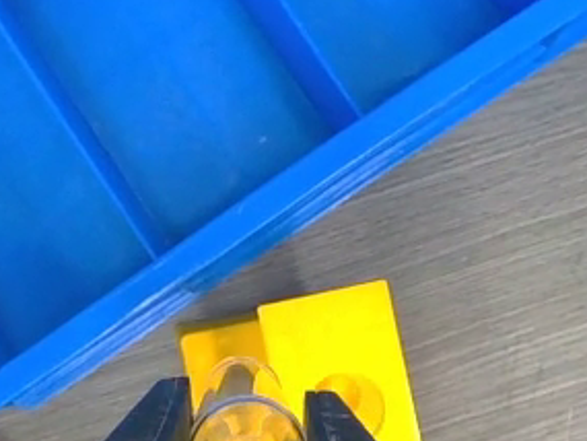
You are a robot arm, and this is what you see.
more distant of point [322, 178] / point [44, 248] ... Point [44, 248]
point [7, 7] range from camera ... 33.7 cm
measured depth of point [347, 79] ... 33.4 cm
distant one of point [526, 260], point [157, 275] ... Point [526, 260]
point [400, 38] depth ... 33.6 cm
